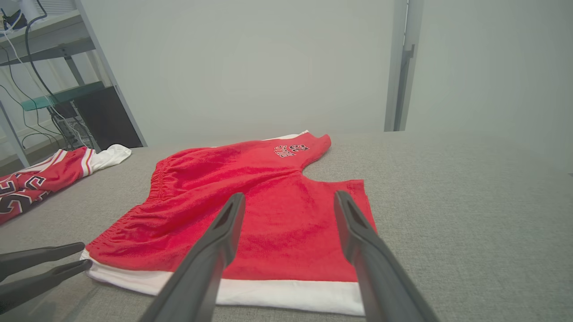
Range to the shorts located at 268,210? (in centimeters) No need to be exact. Answer in a sentence.
I'd say 27 centimetres.
Could you work out the distance between the spot at pixel 404,209 and the shorts located at 268,210? (in centimeters) No need to be exact. Tell me briefly.
approx 15 centimetres
Does the jersey located at 40,179 appear closer to the camera than the spot at pixel 91,260 in this picture? (yes/no)
No
How far does the spot at pixel 394,244 sit from the jersey located at 40,179? (in centimeters) No need to be exact. Answer in a sentence.
The distance is about 56 centimetres.
For the spot at pixel 117,151 and the spot at pixel 394,244, whose distance to the camera is larger? Answer in a sentence.
It's the spot at pixel 117,151.
